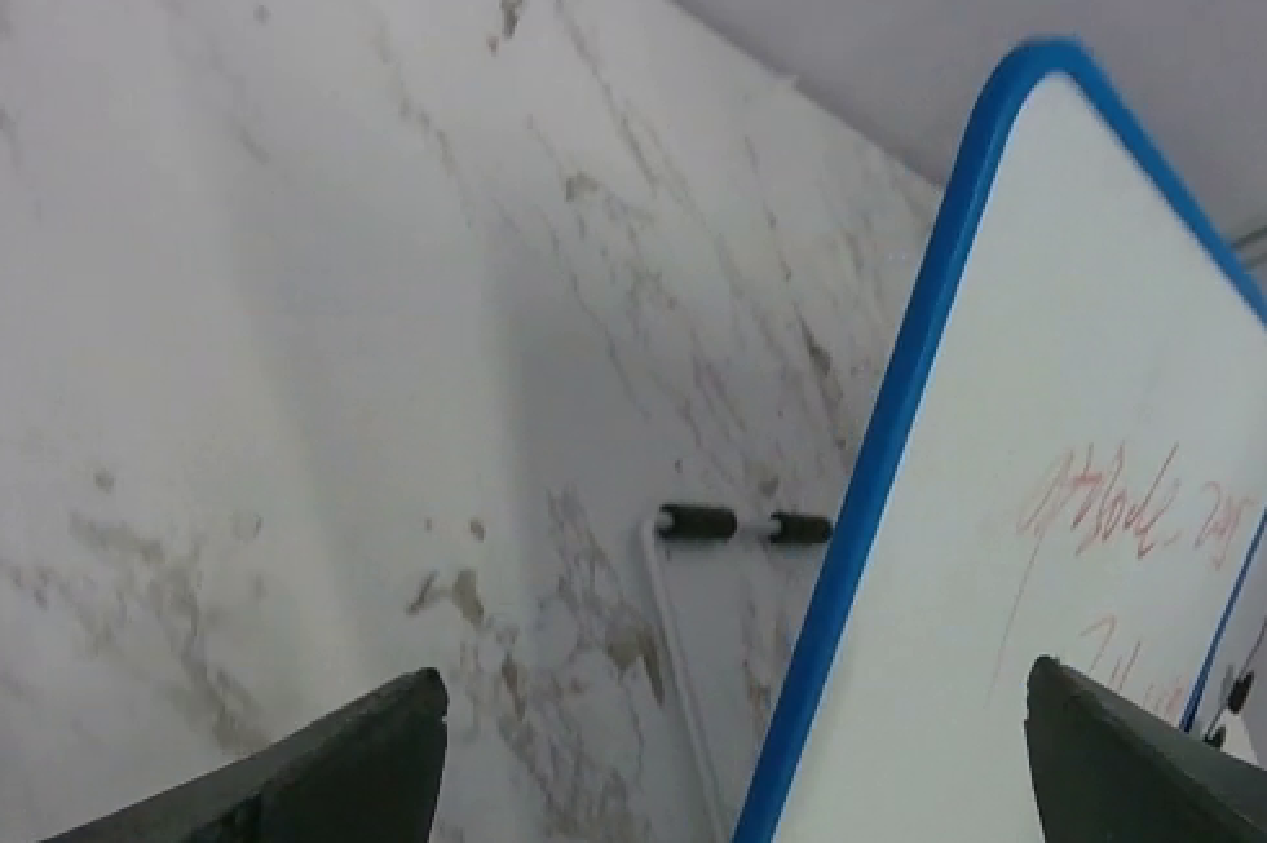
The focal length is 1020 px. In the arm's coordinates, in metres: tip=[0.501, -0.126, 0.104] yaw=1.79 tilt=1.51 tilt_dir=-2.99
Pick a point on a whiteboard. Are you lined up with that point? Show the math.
Whiteboard: at (1095, 407)
Spot straight below the gripper: (406, 832)
Gap right in the image: about 0.078 m
Gap up in the image: about 0.088 m
Image right, in the arm's axes = (cos(yaw), sin(yaw)) = (cos(1.79), sin(1.79)) = (-0.217, 0.976)
Image up, in the arm's axes = (-sin(yaw), cos(yaw)) = (-0.976, -0.217)
Move = gap right * image right + gap up * image up = 0.078 * (-0.217, 0.976) + 0.088 * (-0.976, -0.217) = (-0.103, 0.057) m
Goal = tip + move = (0.501, -0.126) + (-0.103, 0.057) = (0.398, -0.069) m
Distance to move = sqrt((-0.103)^2 + 0.057^2) = 0.118 m
Lined up (within 0.02 m)? 0.118 >= 0.02, so no
